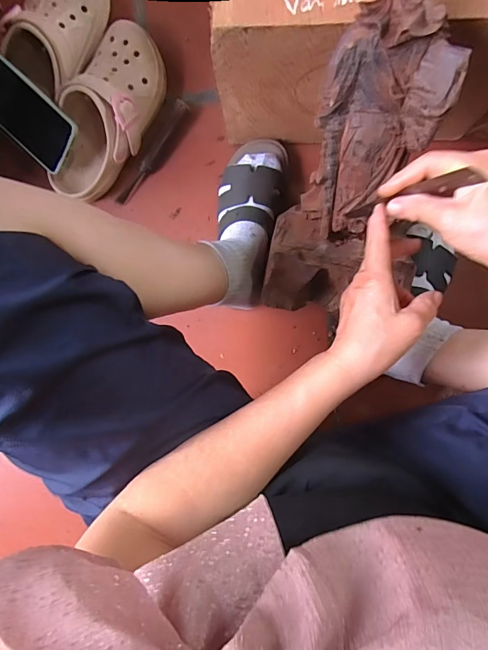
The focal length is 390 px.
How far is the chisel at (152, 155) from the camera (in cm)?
57.7
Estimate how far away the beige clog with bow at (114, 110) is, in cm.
54.5
